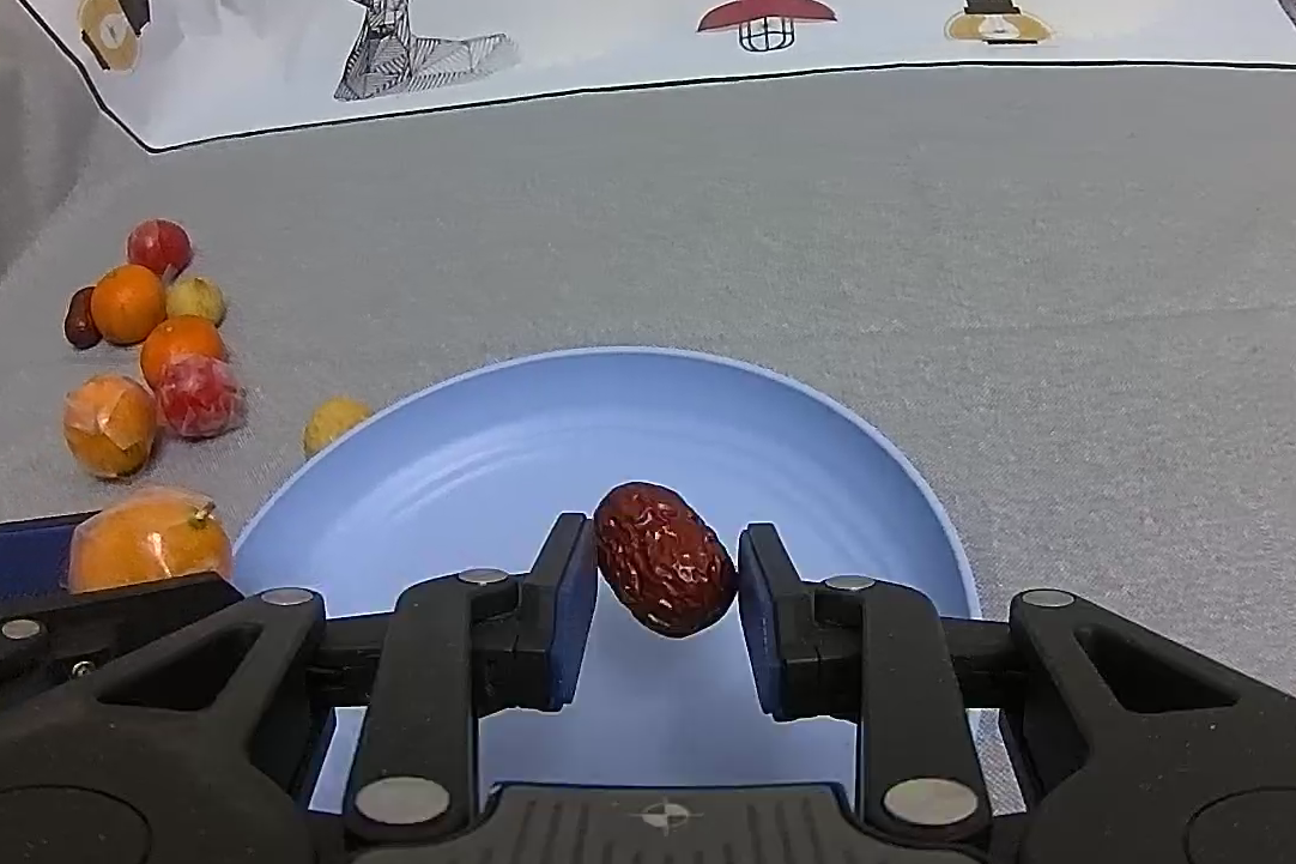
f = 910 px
Query: Should I tell a person facing the camera to turn to their left from the orange seen at <127, 303> to find the dark wrinkled date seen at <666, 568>?
Result: yes
Query: Looking at a see-through print of this image from behind, is the orange seen at <127, 303> to the right or left of the dark wrinkled date?
Result: right
Query: If you slide a sheet of paper up over the printed photo from its bottom edge, which of the dark wrinkled date or the orange seen at <127, 303> gets hidden first?
Result: the dark wrinkled date
Query: If this photo were rotated 180 degrees, which would then sit nearer the top edge, the dark wrinkled date or the orange seen at <127, 303>?
Result: the dark wrinkled date
